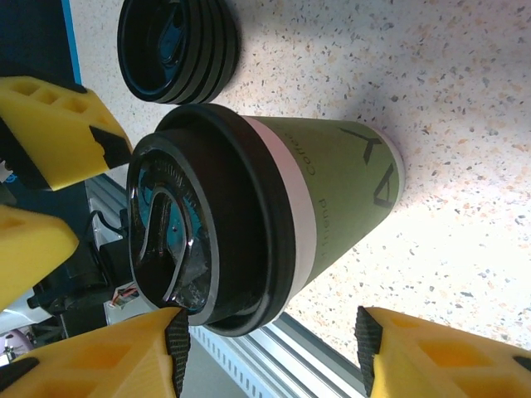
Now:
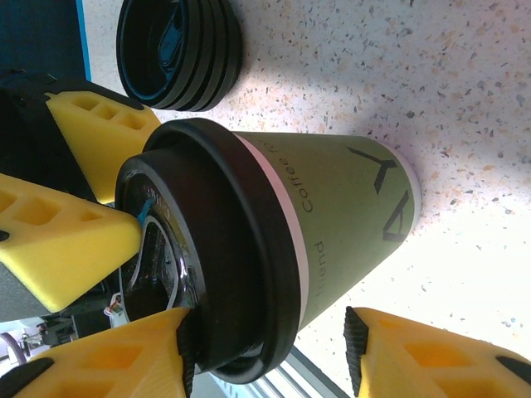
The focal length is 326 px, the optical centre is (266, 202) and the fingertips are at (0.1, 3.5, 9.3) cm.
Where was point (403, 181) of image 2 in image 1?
[388, 155]
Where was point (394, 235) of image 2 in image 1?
[383, 202]
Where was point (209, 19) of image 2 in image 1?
[208, 18]
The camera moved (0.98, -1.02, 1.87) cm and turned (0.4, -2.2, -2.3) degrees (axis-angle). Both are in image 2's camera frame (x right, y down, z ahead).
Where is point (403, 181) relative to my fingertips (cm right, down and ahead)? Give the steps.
In image 1: (388, 155)
Lens distortion: small
Without the rotation = (388, 155) rotated by (-0.4, 2.2, 2.3) degrees = (404, 162)
Parallax in y = 162 - 181 = -19 px
Pixels from centre = 162 - 202 = -40 px
Depth = (focal length · move down - pixels from centre · move ahead) / parallax = (326 · (-1.02) - (-40) · 1.87) / (-19) = (-332.52 - (-74.8)) / (-19) = -257.72 / (-19) = 13.6 cm
Right of the camera = (x - centre x) · depth / focal length = (403 - 266) · 13.6 / 326 = 5.7 cm
Down from the camera = (y - centre y) · depth / focal length = (181 - 202) · 13.6 / 326 = -0.9 cm
Offset = (right, down, depth) - fingertips = (5.7, -0.9, 13.6) - (0.1, 3.5, 9.3) = (5.6, -4.4, 4.3) cm
If I closed now, would that point be between the fingertips? no
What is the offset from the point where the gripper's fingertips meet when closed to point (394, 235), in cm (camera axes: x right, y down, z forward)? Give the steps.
In image 1: (383, 202)
Lens distortion: small
Without the rotation = (383, 202) rotated by (-0.4, 2.2, 2.3) degrees = (397, 209)
Parallax in y = 209 - 235 = -26 px
Pixels from centre = 209 - 202 = 7 px
Depth = (focal length · move down - pixels from centre · move ahead) / parallax = (326 · (-1.02) - 7 · 1.87) / (-26) = (-332.52 - 13.09) / (-26) = -345.61 / (-26) = 13.3 cm
Right of the camera = (x - centre x) · depth / focal length = (394 - 266) · 13.3 / 326 = 5.2 cm
Down from the camera = (y - centre y) · depth / focal length = (235 - 202) · 13.3 / 326 = 1.3 cm
Offset = (right, down, depth) - fingertips = (5.2, 1.3, 13.3) - (0.1, 3.5, 9.3) = (5.1, -2.2, 4.0) cm
If I closed now, would that point be between the fingertips? no
